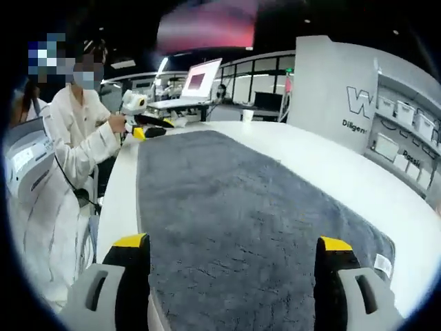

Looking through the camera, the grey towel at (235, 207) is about 8.6 inches away.
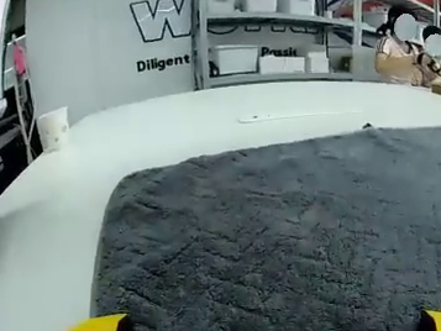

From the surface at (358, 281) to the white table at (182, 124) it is 16.8 inches.
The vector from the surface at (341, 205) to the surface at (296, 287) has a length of 3.4 inches.
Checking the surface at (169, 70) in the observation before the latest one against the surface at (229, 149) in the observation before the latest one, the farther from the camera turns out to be the surface at (169, 70) in the observation before the latest one.
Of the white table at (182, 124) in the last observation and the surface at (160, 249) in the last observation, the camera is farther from the white table at (182, 124) in the last observation.
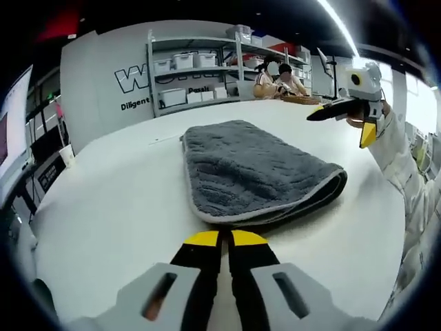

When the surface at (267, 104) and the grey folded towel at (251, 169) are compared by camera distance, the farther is the surface at (267, 104).
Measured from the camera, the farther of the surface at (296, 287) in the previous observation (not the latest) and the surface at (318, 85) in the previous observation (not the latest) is the surface at (318, 85) in the previous observation (not the latest).
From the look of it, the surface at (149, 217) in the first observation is 7.1 inches from the camera.
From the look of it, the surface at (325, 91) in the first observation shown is 75.7 inches from the camera.
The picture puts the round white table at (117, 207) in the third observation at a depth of 6.7 inches.
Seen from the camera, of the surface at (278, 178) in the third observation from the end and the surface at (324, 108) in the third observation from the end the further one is the surface at (324, 108) in the third observation from the end.
